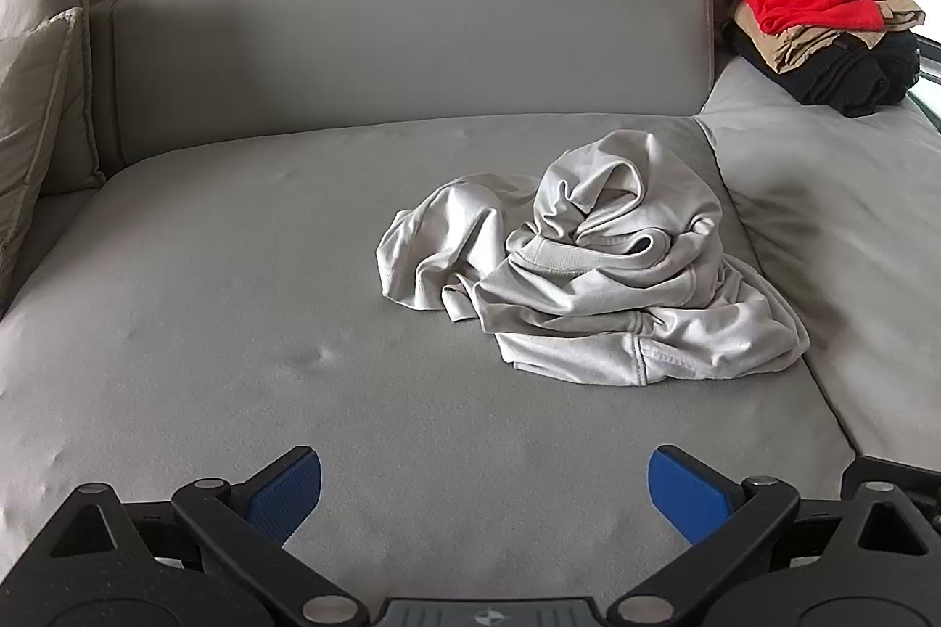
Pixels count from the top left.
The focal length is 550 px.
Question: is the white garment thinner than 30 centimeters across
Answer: yes

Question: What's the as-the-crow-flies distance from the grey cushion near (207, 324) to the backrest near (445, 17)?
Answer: 45.9 centimeters

